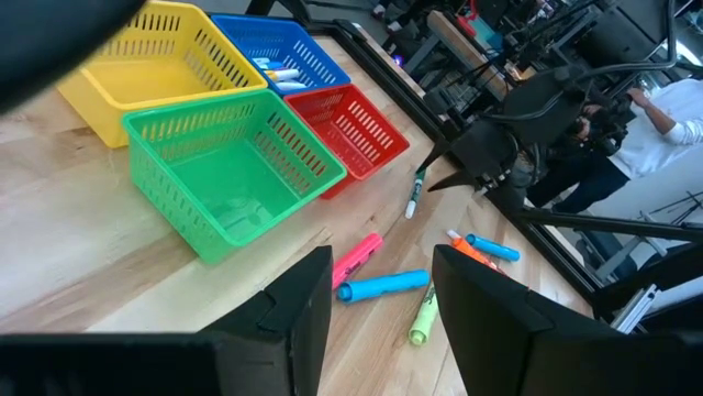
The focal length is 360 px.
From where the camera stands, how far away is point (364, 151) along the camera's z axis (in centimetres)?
48.1

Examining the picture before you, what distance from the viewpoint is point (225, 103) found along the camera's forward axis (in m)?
0.29

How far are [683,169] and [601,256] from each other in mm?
2074

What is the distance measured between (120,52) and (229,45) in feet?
0.31

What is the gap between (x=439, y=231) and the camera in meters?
0.49

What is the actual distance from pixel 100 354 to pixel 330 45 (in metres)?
0.69

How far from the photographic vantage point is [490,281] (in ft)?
0.26

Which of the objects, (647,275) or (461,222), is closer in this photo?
(461,222)

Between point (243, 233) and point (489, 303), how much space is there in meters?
0.25

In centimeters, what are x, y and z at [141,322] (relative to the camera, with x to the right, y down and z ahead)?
(-12.8, 7.3, 21.2)

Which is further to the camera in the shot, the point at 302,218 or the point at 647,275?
the point at 647,275

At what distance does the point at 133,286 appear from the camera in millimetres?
221

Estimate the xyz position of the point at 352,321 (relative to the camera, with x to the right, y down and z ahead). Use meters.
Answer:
(-0.002, 0.104, 0.308)

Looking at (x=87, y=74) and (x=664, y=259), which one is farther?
(x=664, y=259)

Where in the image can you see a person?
(659, 121)

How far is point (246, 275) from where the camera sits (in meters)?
0.27

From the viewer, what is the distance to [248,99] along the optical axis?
0.32m

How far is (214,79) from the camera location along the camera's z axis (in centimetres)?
35.9
